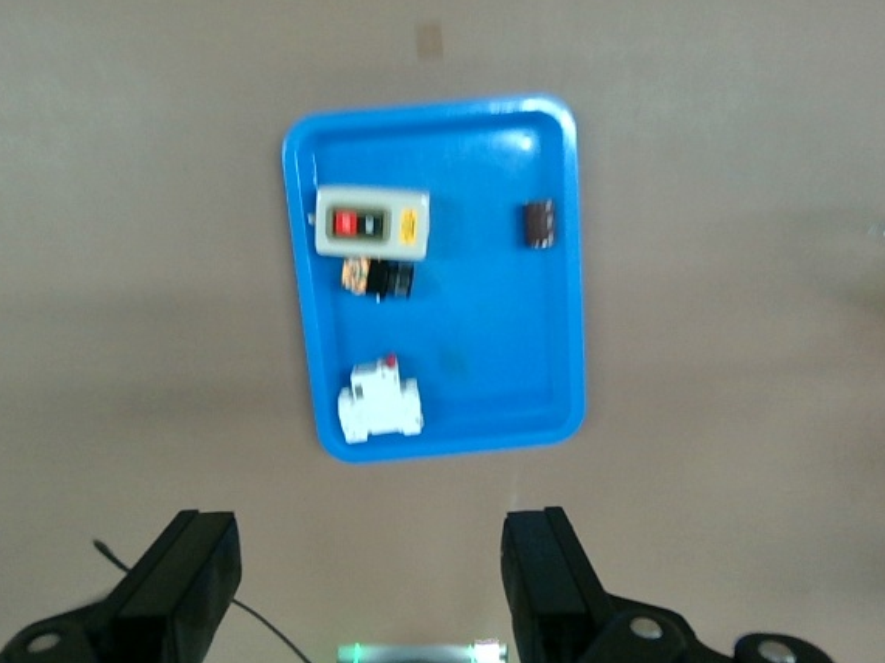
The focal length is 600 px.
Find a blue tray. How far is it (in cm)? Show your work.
Pixel: (488, 327)
Endpoints: (425, 106), (459, 453)
Size in the image = sqrt((459 - 425)^2 + (453 - 106)^2) = 349 px
Physical size: about 32.8 cm
Depth = focal length * physical size / size in the image = 600 * 32.8 / 349 = 56.4 cm
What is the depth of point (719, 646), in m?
0.689
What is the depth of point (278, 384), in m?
0.605
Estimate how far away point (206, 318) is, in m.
0.588
